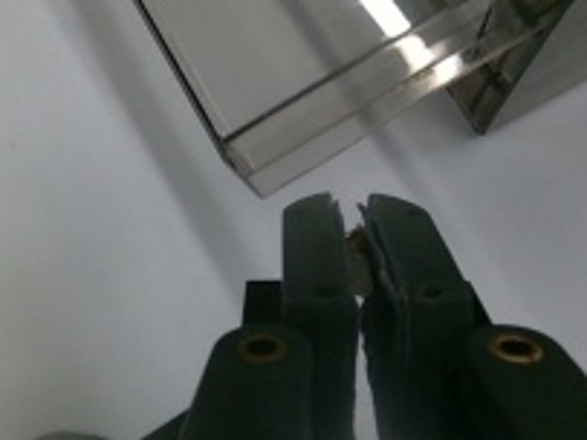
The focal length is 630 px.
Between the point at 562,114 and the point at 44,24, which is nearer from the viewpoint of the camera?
the point at 562,114

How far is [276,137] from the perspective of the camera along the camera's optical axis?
5.20 inches

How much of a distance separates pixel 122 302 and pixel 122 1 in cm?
11.4

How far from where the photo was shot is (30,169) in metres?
0.227

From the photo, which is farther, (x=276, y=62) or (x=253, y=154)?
(x=276, y=62)

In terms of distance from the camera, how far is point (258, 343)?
7.4 centimetres

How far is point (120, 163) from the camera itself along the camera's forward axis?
224mm

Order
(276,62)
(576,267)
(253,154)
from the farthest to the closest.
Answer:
1. (276,62)
2. (576,267)
3. (253,154)

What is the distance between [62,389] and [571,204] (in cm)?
18.0

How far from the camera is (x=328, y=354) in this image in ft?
0.257

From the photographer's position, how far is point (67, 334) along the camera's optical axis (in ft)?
0.700

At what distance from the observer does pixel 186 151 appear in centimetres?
22.2

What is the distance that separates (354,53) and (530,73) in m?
0.071

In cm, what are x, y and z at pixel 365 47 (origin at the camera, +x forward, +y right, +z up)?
(22.3, 2.6, 6.2)

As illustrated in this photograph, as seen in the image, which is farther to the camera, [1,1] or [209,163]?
[1,1]

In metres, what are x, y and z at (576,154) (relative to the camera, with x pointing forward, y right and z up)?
(0.209, 0.095, 0.022)

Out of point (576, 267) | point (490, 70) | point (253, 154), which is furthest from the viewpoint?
point (576, 267)

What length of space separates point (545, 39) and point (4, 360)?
0.194m

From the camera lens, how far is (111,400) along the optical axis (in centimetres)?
20.8

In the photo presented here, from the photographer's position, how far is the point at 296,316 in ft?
0.256

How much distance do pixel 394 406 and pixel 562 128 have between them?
161 mm

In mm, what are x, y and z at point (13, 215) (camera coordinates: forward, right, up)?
(224, -100, 2)
